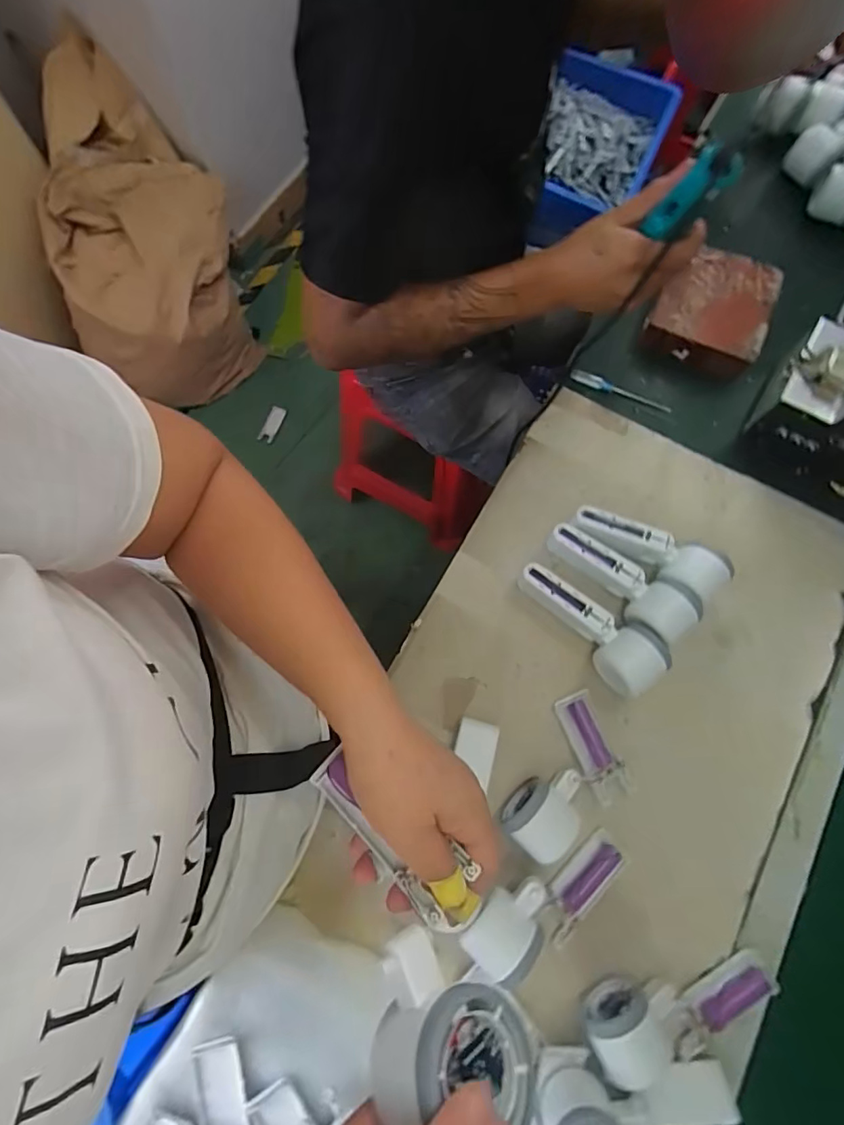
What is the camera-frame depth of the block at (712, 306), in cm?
65.6
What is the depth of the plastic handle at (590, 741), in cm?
52.0
